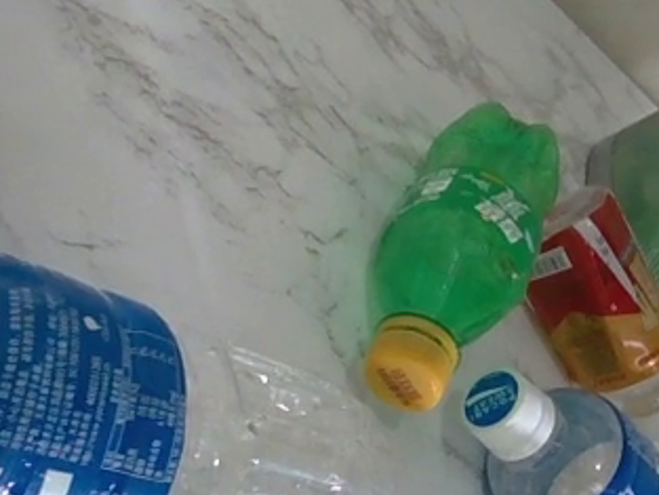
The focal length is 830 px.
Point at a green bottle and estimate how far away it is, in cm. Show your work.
Position in the image: (455, 251)
Endpoints: (385, 225), (526, 292)
Size in the image = sqrt((526 - 385)**2 + (292 - 225)**2) = 156 px
Actual size ~ 6.0 cm
Distance from the camera = focal length * actual size / size in the image = 830 * 6.0 / 156 = 31.9 cm
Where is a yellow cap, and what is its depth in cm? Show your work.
Position in the image: (413, 354)
Endpoints: (393, 402), (428, 321)
Size in the image = sqrt((428 - 393)**2 + (402 - 321)**2) = 88 px
Actual size ~ 3.1 cm
Distance from the camera = focal length * actual size / size in the image = 830 * 3.1 / 88 = 29.2 cm
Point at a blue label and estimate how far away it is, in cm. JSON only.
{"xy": [57, 483], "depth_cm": 15.2}
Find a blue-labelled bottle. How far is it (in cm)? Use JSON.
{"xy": [68, 439], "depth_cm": 15.3}
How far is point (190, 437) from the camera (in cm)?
17.4
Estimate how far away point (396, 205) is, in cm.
37.7
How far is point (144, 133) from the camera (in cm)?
28.1
